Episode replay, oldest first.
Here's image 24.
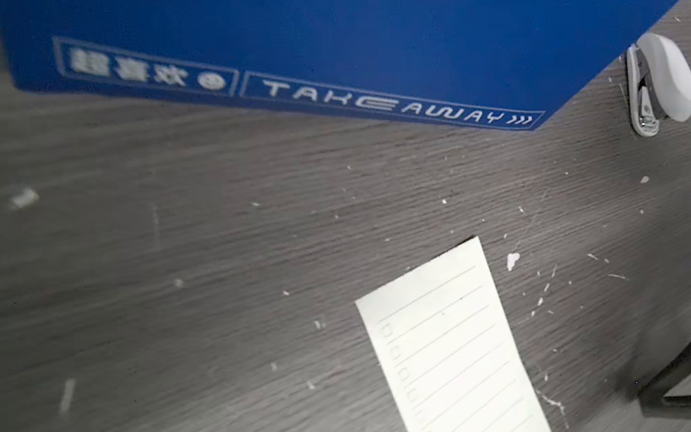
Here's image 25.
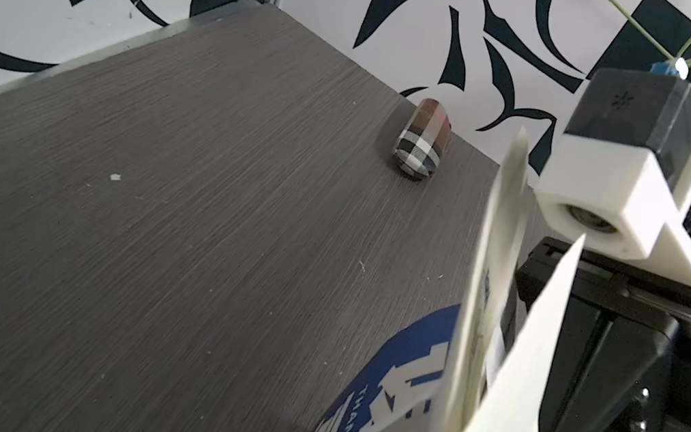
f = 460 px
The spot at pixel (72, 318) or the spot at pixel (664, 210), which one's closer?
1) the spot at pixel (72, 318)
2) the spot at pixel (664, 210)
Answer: 2)
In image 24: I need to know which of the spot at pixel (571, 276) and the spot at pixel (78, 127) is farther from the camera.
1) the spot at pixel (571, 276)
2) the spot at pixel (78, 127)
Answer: 1)
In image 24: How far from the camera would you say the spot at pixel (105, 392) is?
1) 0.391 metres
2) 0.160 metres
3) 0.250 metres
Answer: 2)
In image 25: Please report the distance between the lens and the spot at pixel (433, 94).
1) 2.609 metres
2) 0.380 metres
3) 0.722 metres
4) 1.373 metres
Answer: 3)
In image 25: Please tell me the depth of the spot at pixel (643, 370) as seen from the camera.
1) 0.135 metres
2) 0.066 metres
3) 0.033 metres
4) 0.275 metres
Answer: 1)
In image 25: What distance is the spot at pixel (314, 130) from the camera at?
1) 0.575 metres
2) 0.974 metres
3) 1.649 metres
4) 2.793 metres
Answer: 1)
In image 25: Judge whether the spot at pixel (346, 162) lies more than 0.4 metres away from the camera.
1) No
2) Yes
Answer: 2)
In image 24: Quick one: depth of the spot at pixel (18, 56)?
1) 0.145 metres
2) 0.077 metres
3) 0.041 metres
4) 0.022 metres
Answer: 1)
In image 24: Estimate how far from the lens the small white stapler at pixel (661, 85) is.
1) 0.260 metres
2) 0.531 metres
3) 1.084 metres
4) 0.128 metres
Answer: 1)
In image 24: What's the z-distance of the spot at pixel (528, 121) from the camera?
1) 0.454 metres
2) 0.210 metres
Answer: 2)
